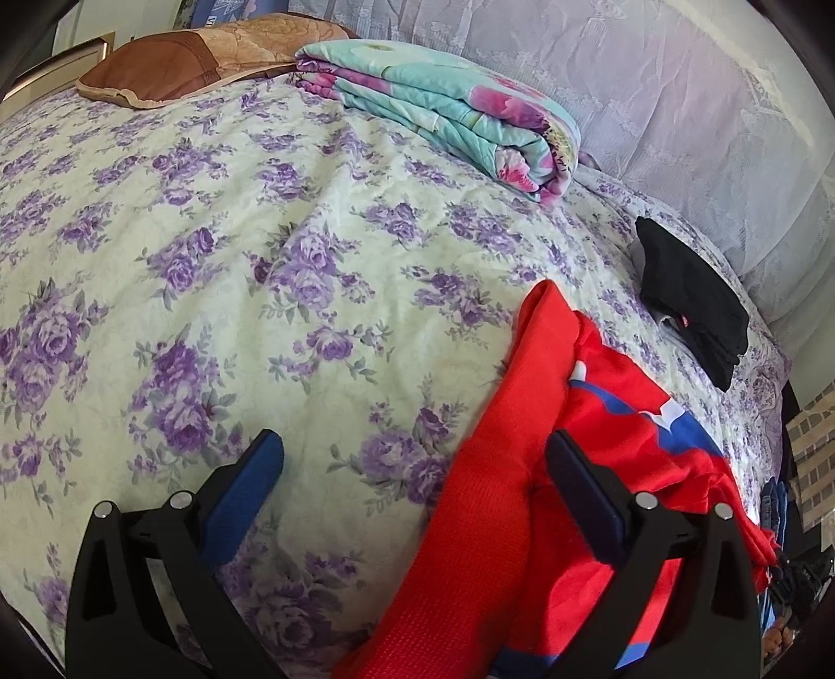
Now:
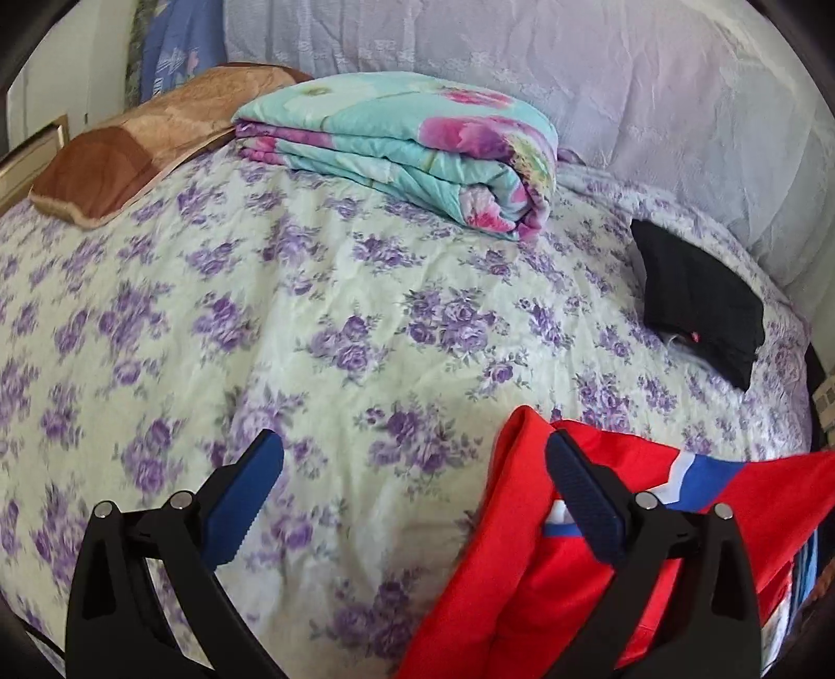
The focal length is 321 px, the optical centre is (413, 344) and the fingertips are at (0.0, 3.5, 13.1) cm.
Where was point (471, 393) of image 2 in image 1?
[503, 278]
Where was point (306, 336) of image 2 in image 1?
[361, 206]
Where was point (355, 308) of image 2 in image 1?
[405, 199]
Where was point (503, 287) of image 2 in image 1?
[528, 223]
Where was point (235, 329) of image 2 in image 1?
[294, 187]
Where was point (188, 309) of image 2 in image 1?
[250, 166]
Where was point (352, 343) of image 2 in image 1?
[402, 219]
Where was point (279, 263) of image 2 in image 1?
[343, 152]
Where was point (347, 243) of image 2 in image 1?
[400, 157]
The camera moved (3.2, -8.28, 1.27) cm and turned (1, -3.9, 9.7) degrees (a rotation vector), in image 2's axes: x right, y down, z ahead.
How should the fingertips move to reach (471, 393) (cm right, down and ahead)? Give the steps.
In image 1: (503, 278)
Lens distortion: small
With the camera's turn undone = (503, 278) rotated by (-1, 3.9, -9.7) degrees = (514, 266)
Parallax in y = 266 - 393 = -127 px
Pixels from centre = 266 - 344 = -78 px
Depth = (focal length * move down - pixels from centre * move ahead) / parallax = (321 * (-8.28) - (-78) * 1.27) / (-127) = (-2657.88 - (-99.06)) / (-127) = -2558.82 / (-127) = 20.1 cm
Right of the camera = (x - centre x) * depth / focal length = (471 - 413) * 20.1 / 321 = 3.6 cm
Down from the camera = (y - centre y) * depth / focal length = (393 - 344) * 20.1 / 321 = 3.1 cm
From the fingertips = (right, down, depth) - fingertips = (3.6, 3.1, 20.1) - (0.0, 3.5, 13.1) = (3.6, -0.4, 7.0) cm
If I closed now, would that point be between the fingertips? no
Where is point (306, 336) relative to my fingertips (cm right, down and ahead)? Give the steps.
In image 1: (361, 206)
Lens distortion: too large to triangulate
Depth: about 20.0 cm
Right of the camera: about -6.9 cm
Down from the camera: about -0.5 cm
From the fingertips = (right, down, depth) - fingertips = (-6.9, -0.5, 20.0) - (0.0, 3.5, 13.1) = (-6.9, -4.0, 6.9) cm
If I closed now, would that point be between the fingertips? no
